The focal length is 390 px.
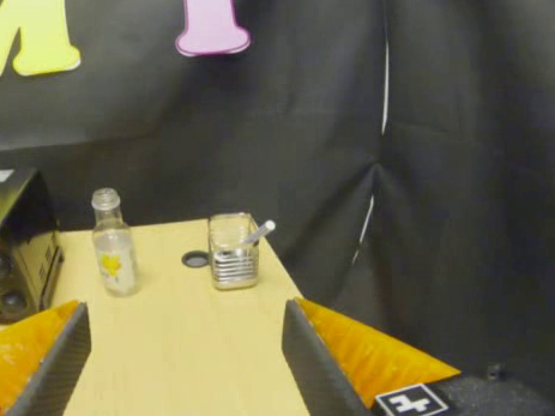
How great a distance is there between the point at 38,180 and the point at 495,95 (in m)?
0.856

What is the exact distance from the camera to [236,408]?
0.384 m

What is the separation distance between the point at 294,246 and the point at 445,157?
1.607 feet

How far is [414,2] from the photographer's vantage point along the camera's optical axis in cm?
74.9

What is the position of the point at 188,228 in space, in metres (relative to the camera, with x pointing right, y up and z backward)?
(-0.174, -0.047, -0.749)

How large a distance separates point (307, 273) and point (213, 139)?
549 mm

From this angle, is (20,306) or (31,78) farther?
(31,78)

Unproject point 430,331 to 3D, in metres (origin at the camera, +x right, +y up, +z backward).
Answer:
(0.414, -0.365, -0.899)

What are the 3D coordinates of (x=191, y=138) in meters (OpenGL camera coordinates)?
(-0.192, 0.177, -0.835)

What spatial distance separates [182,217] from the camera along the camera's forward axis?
0.911 m

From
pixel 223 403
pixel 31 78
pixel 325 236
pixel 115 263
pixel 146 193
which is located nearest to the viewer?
pixel 223 403

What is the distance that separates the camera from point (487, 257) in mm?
728

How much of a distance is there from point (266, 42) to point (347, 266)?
2.552 feet

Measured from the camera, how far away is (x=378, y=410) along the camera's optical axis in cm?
8.1

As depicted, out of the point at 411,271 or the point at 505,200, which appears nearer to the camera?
the point at 505,200

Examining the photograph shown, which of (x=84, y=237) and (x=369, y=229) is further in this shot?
(x=369, y=229)

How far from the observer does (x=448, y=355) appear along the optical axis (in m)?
0.832

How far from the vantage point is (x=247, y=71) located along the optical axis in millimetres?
818

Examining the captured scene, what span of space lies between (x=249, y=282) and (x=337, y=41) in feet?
2.223

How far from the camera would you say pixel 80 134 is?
739mm

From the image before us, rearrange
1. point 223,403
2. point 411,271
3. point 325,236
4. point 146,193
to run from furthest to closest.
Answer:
point 325,236 > point 411,271 > point 146,193 > point 223,403

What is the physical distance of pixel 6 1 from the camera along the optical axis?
548 mm

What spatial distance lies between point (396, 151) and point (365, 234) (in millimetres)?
320
